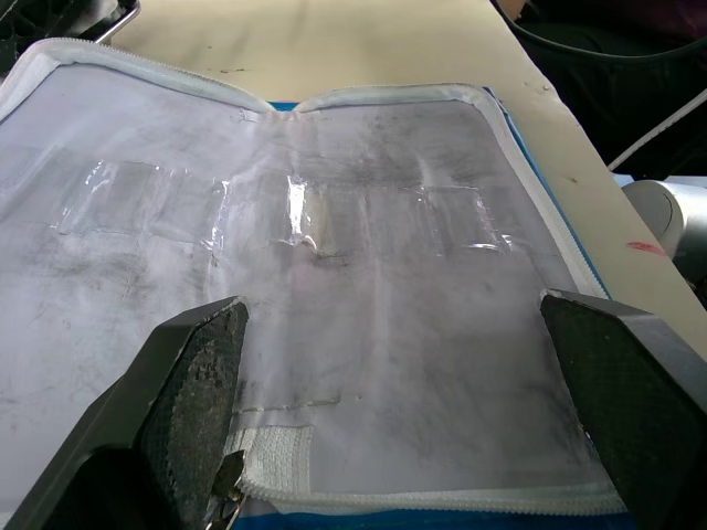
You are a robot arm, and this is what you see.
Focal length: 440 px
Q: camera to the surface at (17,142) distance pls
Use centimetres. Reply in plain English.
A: The surface at (17,142) sits 12.8 cm from the camera.
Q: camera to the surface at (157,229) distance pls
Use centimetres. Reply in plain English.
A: The surface at (157,229) sits 11.5 cm from the camera.
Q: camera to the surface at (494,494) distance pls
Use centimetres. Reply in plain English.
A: The surface at (494,494) sits 7.5 cm from the camera.
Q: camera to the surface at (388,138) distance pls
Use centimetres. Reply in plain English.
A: The surface at (388,138) sits 15.3 cm from the camera.
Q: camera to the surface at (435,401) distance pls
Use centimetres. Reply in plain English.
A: The surface at (435,401) sits 8.8 cm from the camera.
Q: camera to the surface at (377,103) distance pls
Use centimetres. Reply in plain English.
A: The surface at (377,103) sits 17.0 cm from the camera.
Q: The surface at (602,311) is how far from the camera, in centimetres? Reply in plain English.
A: From where the picture was taken, the surface at (602,311) is about 7.7 cm away.
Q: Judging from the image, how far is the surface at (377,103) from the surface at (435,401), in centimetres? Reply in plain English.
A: Between the surface at (377,103) and the surface at (435,401), the distance is 12.2 cm.
